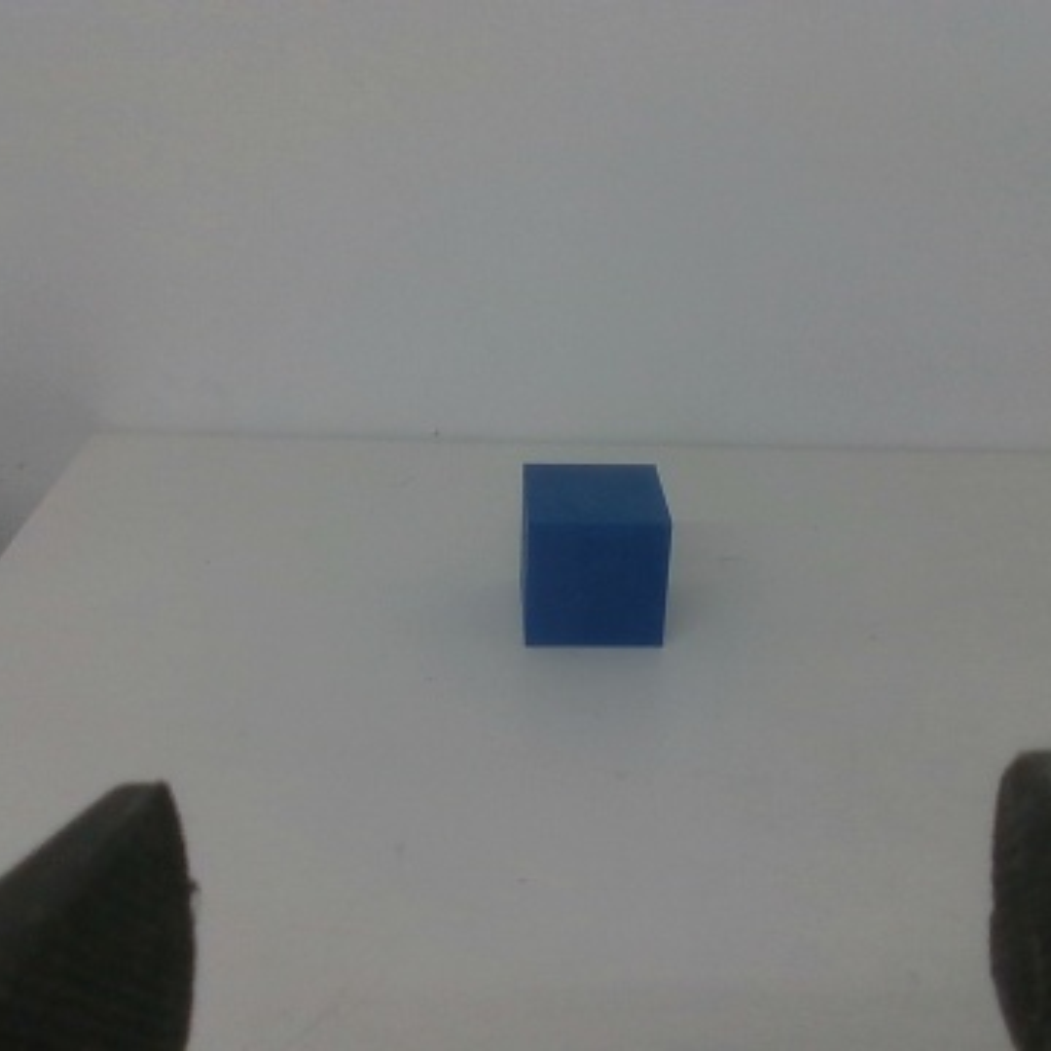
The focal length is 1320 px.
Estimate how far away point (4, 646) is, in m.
0.484
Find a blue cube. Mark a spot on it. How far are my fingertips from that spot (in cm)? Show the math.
Where the fingertips would meet: at (603, 870), depth: about 11.9 cm
Blue cube: at (597, 550), depth: about 47.0 cm
Forward = object depth - fingertip depth = 47.0 - 11.9 = 35.1 cm
Right of the fingertips: about 0.9 cm
Down from the fingertips: about -2.2 cm
Distance = sqrt(forward^2 + right^2 + down^2) = sqrt(35.1^2 + 0.9^2 + (-2.2)^2) = 35.2 cm
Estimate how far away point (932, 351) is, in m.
0.634
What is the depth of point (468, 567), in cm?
54.5
